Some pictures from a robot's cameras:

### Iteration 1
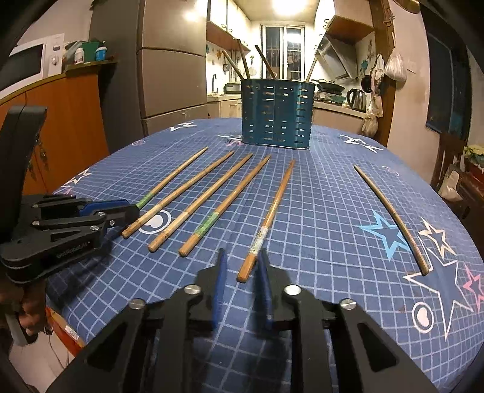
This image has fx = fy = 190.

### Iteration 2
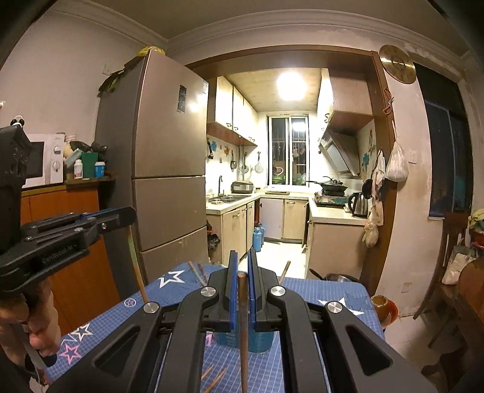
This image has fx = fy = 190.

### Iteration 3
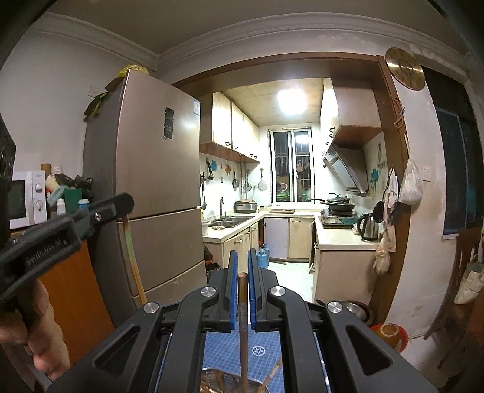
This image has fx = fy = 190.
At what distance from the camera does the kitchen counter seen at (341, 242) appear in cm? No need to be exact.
125 cm.
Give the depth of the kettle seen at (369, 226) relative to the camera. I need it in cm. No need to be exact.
122 cm.
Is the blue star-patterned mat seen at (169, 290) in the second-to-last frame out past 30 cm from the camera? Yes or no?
Yes.
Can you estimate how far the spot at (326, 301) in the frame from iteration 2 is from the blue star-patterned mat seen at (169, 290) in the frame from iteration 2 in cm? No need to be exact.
53 cm.
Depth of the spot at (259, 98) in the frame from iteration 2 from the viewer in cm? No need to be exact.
255 cm.
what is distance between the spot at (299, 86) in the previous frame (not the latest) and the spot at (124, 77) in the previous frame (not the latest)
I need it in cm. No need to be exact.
208 cm.
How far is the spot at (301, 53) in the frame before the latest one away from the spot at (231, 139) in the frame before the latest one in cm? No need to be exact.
180 cm.
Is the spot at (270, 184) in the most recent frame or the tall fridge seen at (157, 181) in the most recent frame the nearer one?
The tall fridge seen at (157, 181) in the most recent frame.
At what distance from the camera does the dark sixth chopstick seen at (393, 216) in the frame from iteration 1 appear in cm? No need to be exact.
17 cm.
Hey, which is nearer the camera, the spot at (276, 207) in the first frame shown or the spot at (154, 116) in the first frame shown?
The spot at (276, 207) in the first frame shown.
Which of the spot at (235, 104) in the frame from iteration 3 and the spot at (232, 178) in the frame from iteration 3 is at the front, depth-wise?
The spot at (235, 104) in the frame from iteration 3.
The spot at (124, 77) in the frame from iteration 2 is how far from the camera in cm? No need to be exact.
73 cm.
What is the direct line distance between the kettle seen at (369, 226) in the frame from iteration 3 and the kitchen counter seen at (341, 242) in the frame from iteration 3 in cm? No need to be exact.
28 cm.
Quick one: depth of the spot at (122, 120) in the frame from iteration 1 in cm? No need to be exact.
74 cm.
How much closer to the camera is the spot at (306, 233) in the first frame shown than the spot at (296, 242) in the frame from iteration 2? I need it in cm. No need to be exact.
279 cm.
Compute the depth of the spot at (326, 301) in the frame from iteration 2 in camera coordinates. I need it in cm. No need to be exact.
49 cm.
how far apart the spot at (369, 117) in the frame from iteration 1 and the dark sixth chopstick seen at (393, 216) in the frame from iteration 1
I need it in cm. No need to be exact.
131 cm.
